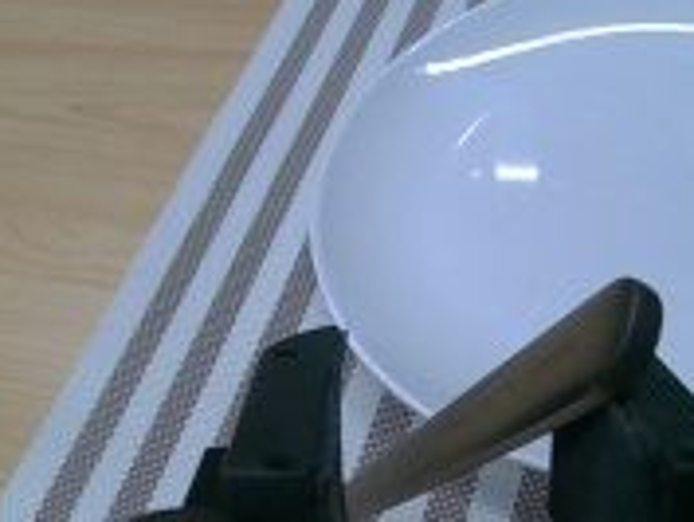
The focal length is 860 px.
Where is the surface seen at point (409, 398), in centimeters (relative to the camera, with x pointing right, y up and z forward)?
(1.7, -3.6, 22.2)

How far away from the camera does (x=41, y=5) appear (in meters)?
0.42

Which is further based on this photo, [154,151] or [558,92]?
[154,151]

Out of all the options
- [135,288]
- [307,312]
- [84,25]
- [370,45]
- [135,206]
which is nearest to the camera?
[307,312]

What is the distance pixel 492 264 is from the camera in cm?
26.4

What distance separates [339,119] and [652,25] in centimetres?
11.7

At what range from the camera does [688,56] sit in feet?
0.97

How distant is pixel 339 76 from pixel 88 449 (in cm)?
17.1

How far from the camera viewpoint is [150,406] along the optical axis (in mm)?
264

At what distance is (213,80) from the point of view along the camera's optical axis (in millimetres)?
358

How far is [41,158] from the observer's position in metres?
0.35

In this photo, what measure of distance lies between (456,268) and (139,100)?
168 millimetres

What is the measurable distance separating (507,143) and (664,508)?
23.2 cm

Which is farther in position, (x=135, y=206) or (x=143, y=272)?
(x=135, y=206)

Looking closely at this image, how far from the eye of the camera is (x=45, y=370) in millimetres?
283

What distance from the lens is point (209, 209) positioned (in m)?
0.31

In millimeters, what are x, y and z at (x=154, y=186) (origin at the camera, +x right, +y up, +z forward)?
(-72, 27, 327)

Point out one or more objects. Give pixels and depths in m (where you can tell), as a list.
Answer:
- plate [664,198]: 0.265 m
- fork handle [550,382]
